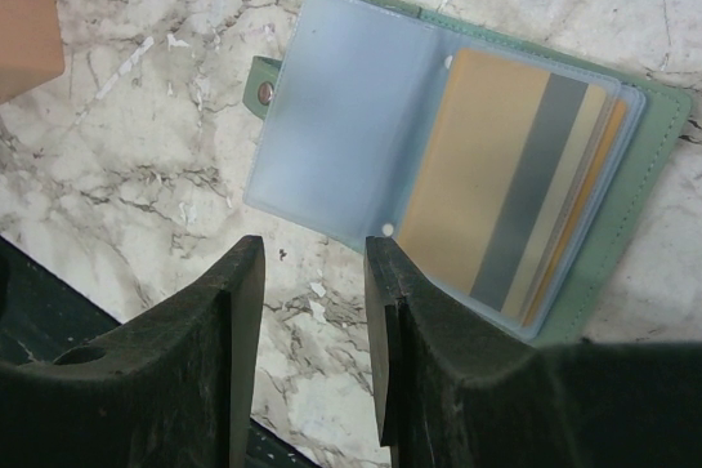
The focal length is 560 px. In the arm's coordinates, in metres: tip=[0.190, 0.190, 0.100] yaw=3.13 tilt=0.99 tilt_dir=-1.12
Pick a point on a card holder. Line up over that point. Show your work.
Card holder: pixel (345, 111)
Going straight down, the gripper lands at: (435, 220)
Offset right in the image ≈ -0.037 m
Offset up in the image ≈ 0.043 m
Image right, in the arm's axes = (cos(yaw), sin(yaw)) = (cos(3.13), sin(3.13)) = (-1.000, 0.012)
Image up, in the arm's axes = (-sin(yaw), cos(yaw)) = (-0.012, -1.000)
Move = offset right · image right + offset up · image up = -0.037 · (-1.000, 0.012) + 0.043 · (-0.012, -1.000) = (0.036, -0.043) m
Target = tip + move = (0.190, 0.190) + (0.036, -0.043) = (0.226, 0.147) m
Length of the move = √(0.036² + (-0.043)²) = 0.056 m
Lined up to begin with (within 0.02 m)? 0.056 ≥ 0.02, so no
